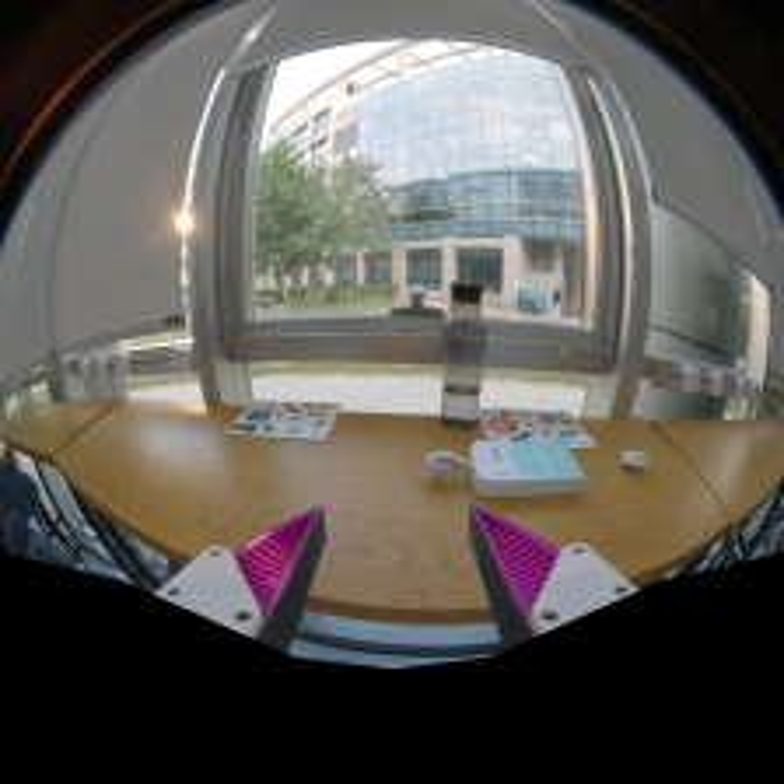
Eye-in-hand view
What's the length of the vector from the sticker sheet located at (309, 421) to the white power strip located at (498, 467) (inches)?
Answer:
14.0in
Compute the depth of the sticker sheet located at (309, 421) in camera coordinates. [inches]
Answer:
22.3in
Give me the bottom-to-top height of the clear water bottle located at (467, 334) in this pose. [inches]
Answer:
9.4in
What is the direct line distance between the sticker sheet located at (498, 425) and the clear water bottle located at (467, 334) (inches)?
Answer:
7.3in
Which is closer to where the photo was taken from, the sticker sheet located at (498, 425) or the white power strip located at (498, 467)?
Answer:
The white power strip
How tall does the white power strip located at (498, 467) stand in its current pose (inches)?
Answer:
1.3in
